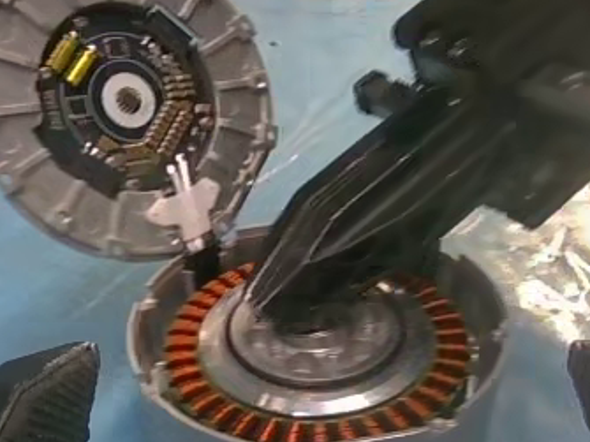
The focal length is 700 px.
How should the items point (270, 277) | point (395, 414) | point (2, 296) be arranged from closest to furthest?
point (395, 414)
point (270, 277)
point (2, 296)

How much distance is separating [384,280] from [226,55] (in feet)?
0.24

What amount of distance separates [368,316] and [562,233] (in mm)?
129

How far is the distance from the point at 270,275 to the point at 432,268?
0.04 metres

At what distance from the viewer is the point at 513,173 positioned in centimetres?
16.8

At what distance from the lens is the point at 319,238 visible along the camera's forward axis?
159mm

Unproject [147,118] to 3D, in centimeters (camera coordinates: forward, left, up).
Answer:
(18.0, 3.8, 2.6)

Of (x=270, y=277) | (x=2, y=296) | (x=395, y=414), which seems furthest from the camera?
(x=2, y=296)

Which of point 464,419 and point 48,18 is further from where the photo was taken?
point 48,18

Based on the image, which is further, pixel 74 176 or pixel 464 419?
pixel 74 176

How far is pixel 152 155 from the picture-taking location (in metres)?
0.18

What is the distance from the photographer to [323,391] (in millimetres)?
149

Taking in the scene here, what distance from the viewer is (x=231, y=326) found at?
166 millimetres

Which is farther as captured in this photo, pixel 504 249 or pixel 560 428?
pixel 504 249

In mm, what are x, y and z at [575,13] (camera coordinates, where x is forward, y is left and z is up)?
(156, -59, 43)

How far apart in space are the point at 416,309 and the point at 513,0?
0.07 metres

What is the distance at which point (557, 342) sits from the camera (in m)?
0.21

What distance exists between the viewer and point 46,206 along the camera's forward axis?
0.531ft

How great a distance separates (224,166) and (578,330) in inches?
4.72

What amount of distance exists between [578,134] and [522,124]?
0.01 meters

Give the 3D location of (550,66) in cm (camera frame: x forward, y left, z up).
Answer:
(15.5, -5.4, 3.2)

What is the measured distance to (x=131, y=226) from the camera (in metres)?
0.17

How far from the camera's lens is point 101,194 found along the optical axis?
6.69 inches
